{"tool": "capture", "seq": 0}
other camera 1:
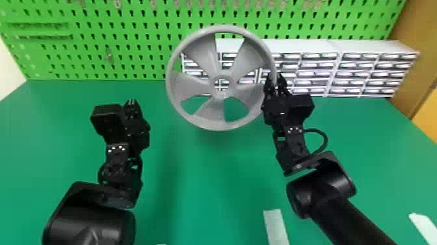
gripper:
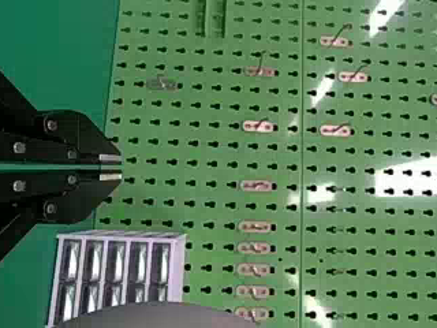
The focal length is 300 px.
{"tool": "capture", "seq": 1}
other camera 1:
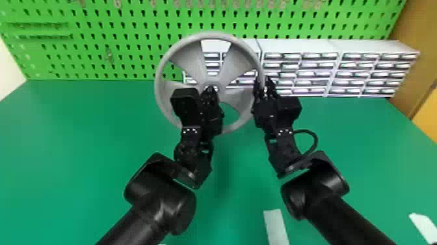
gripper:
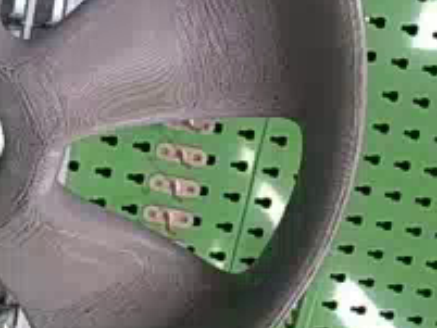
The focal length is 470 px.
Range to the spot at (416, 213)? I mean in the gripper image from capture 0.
Approx. 70 centimeters
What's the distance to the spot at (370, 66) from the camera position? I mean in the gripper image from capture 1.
Approx. 71 centimeters
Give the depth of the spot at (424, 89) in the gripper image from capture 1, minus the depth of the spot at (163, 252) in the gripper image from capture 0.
17 centimeters
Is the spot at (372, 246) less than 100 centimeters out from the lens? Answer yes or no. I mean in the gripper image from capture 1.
Yes
